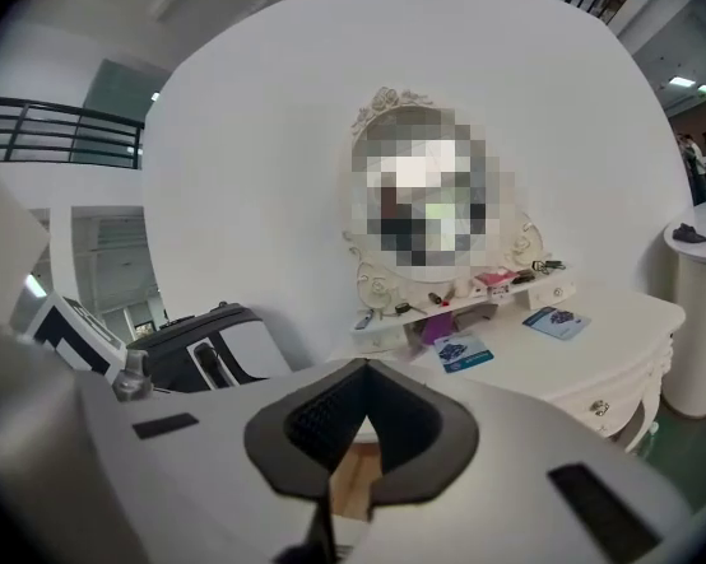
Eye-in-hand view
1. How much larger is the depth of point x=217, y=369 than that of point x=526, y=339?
I'd say 11.1 cm.
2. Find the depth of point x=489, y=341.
Depth: 40.7 cm.
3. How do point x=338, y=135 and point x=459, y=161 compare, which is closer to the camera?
Point x=459, y=161 is nearer.
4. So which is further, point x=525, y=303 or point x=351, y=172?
My answer is point x=351, y=172.
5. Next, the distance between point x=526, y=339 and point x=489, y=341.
~9.0 cm
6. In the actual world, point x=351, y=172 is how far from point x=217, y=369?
About 73.8 cm apart.
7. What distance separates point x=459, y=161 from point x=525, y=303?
Somewhere around 49.6 cm.
